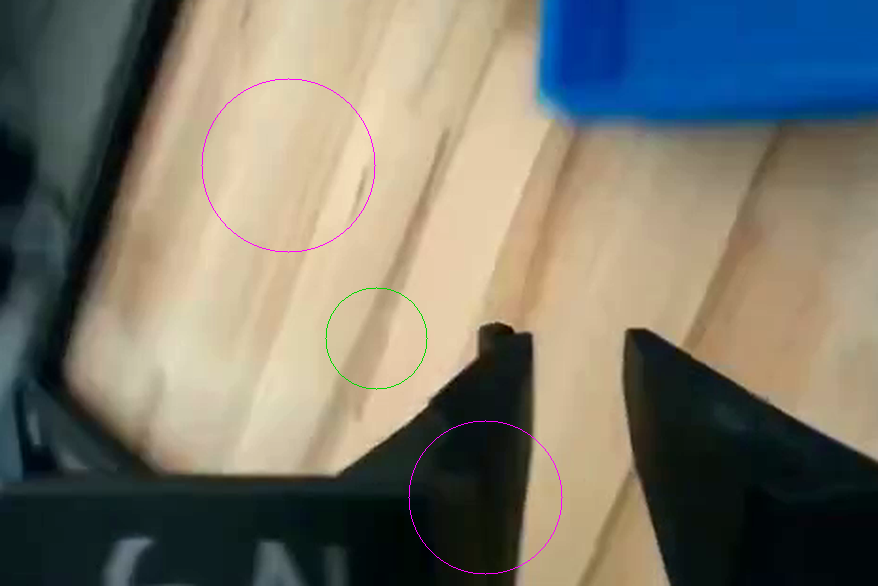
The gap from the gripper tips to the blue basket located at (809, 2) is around 19.5 centimeters.
